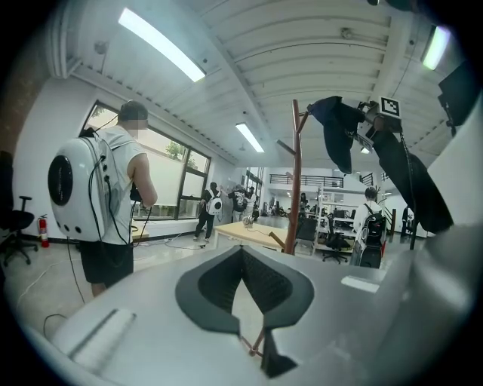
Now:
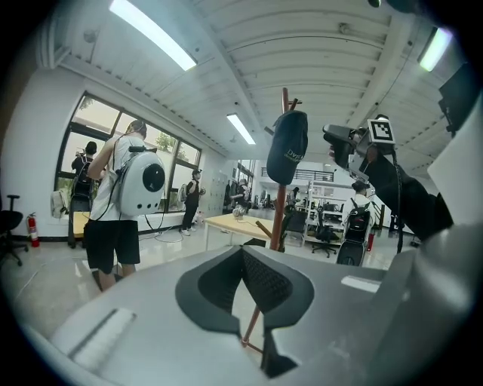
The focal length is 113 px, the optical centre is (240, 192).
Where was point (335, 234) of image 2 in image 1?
[346, 242]
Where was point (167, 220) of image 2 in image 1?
[176, 227]
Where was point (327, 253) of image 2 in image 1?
[338, 261]
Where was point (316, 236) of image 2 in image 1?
[327, 244]
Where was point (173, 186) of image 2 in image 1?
[184, 194]
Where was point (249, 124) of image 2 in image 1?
[257, 132]
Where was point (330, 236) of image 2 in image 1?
[341, 243]
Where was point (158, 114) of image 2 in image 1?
[168, 123]
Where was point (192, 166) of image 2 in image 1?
[202, 174]
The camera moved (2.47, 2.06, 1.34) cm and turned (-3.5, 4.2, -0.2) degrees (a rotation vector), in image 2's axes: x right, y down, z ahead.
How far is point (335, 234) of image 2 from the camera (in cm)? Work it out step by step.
In image 1: (346, 242)
Lens distortion: too large to triangulate
Depth ≈ 233.7 cm
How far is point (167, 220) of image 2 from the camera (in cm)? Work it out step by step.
In image 1: (176, 227)
Lens distortion: too large to triangulate
Depth ≈ 266.3 cm
